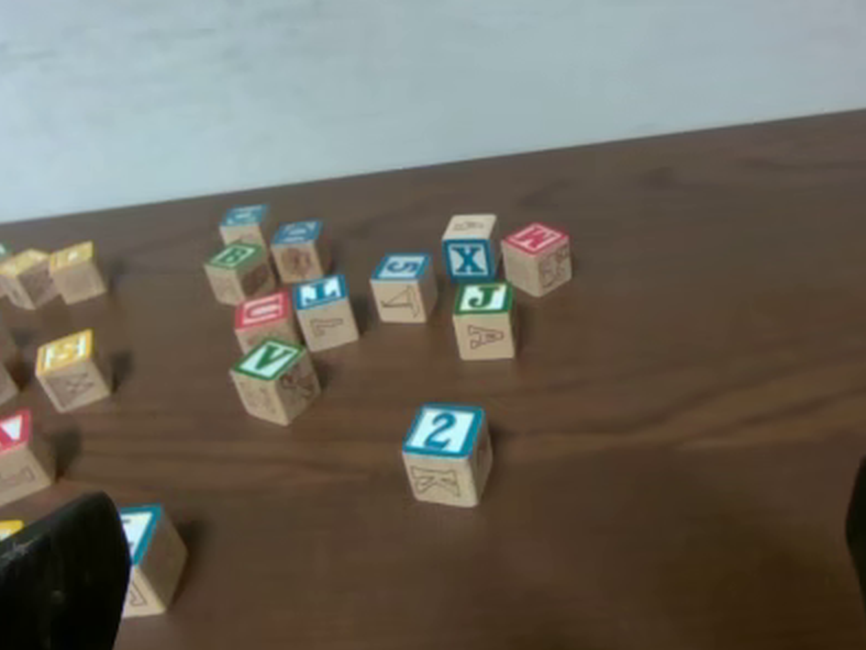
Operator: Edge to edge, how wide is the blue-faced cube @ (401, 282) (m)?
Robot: 0.037
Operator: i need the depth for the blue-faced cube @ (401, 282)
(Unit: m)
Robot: 0.411
